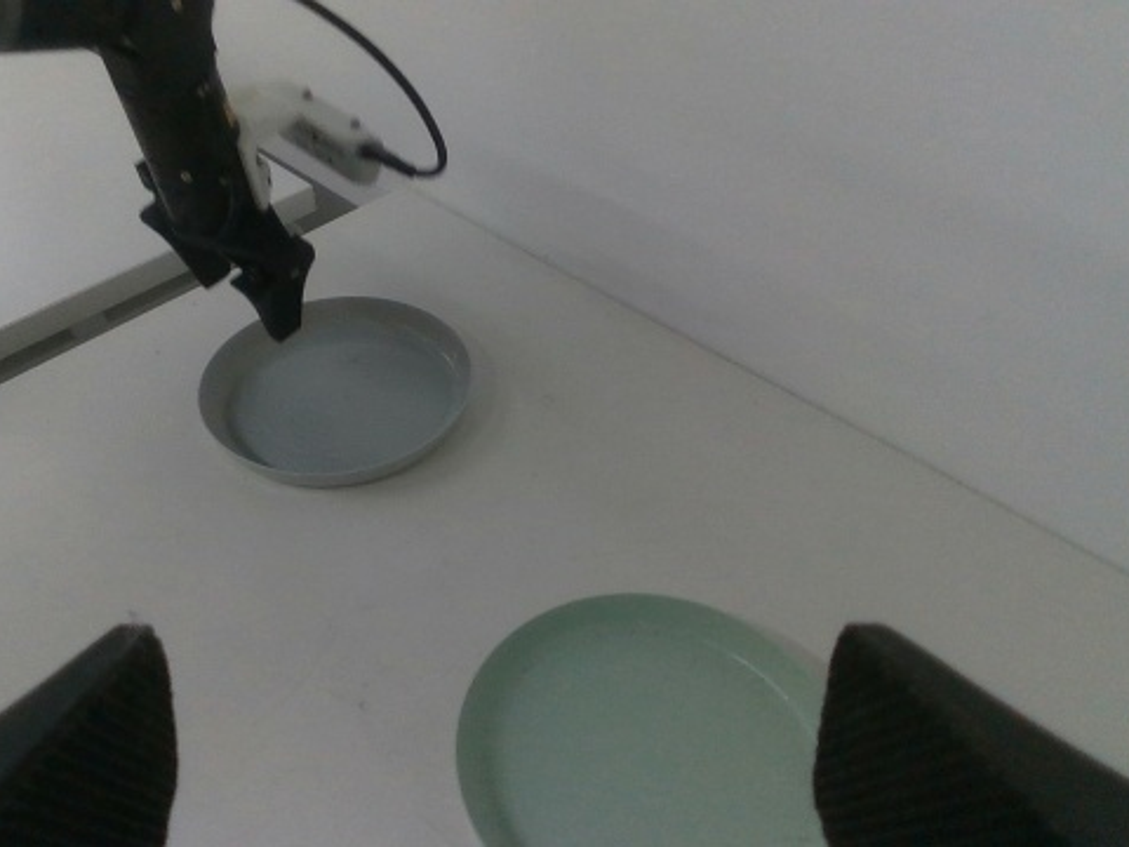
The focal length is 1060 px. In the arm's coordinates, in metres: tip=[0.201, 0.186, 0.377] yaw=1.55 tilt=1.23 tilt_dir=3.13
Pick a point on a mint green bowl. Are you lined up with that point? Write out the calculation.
Mint green bowl: pixel (657, 704)
Going straight down, the gripper lands: below the picture
Gap right in the picture ≈ 0.089 m
Gap up in the picture ≈ 0.250 m
Picture right, in the arm's axes = (cos(yaw), sin(yaw)) = (cos(1.55), sin(1.55)) = (0.021, 1.000)
Picture up, in the arm's axes = (-sin(yaw), cos(yaw)) = (-1.000, 0.021)
Move = gap right · picture right + gap up · picture up = 0.089 · (0.021, 1.000) + 0.250 · (-1.000, 0.021) = (-0.248, 0.094) m
Target = tip + move = (0.201, 0.186) + (-0.248, 0.094) = (-0.047, 0.280) m
Length of the move = √((-0.248)² + 0.094²) = 0.265 m
Lined up (within 0.02 m)? 0.265 ≥ 0.02, so no
